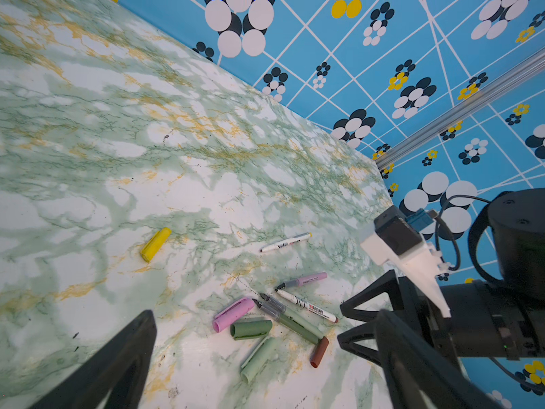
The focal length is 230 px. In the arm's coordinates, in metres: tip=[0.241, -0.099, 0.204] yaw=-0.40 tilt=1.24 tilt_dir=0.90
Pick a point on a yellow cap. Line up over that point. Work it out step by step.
Yellow cap: at (155, 244)
Where the gripper would land: (137, 358)
Error right in the picture ~ -0.015 m (as if seen from straight overhead; perspective puts the point's pixel right of the landing spot)
Error up in the picture ~ 0.098 m
Picture right, in the arm's axes = (cos(yaw), sin(yaw)) = (cos(-0.40), sin(-0.40)) = (0.921, -0.389)
Picture up, in the arm's axes = (-sin(yaw), cos(yaw)) = (0.389, 0.921)
Move = error right * picture right + error up * picture up = -0.015 * (0.921, -0.389) + 0.098 * (0.389, 0.921) = (0.024, 0.096) m
New position = tip + move = (0.241, -0.099) + (0.024, 0.096) = (0.265, -0.003) m
Distance to move = sqrt(0.024**2 + 0.096**2) = 0.099 m
Lined up already (within 0.02 m)? 0.099 >= 0.02, so no
